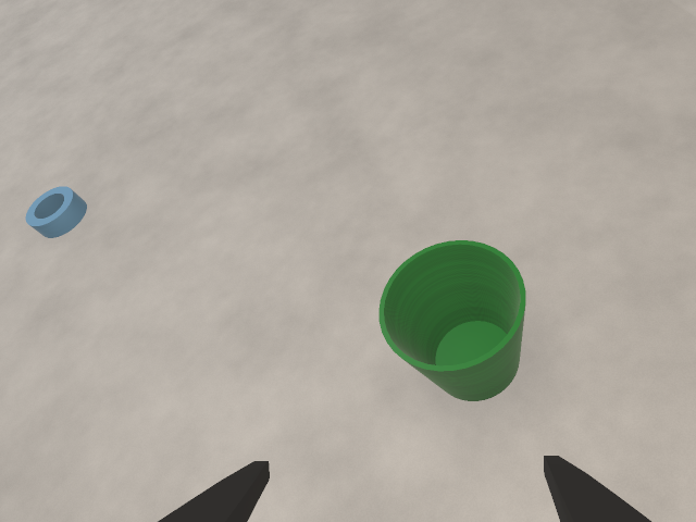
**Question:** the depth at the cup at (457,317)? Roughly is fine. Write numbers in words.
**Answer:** thirty-eight centimetres

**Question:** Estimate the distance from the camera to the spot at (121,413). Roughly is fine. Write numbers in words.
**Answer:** forty-two centimetres

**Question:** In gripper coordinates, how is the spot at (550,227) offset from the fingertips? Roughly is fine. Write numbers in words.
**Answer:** nine centimetres right, four centimetres up and twenty-eight centimetres forward

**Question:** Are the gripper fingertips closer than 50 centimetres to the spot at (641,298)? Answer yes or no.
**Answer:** yes

